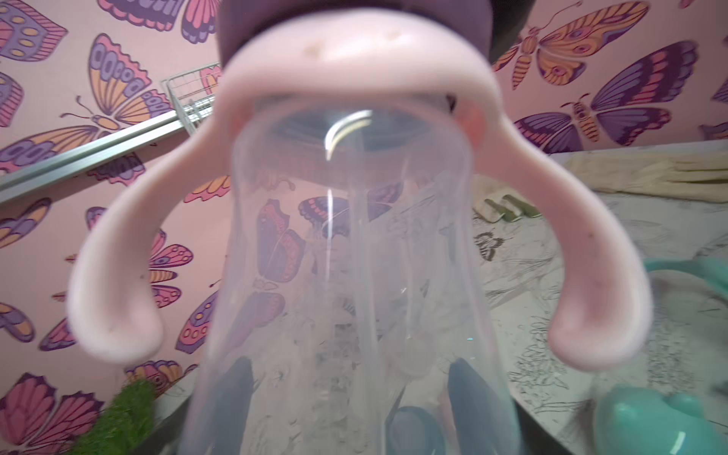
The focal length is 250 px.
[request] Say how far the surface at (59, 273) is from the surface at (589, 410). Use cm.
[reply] 70.5
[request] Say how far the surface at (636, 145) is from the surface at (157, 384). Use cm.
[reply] 107.2
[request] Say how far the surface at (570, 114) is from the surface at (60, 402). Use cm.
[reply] 112.6
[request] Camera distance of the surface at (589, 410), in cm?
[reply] 22.2
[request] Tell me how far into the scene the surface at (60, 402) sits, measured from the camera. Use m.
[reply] 0.423
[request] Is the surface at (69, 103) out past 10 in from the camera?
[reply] yes
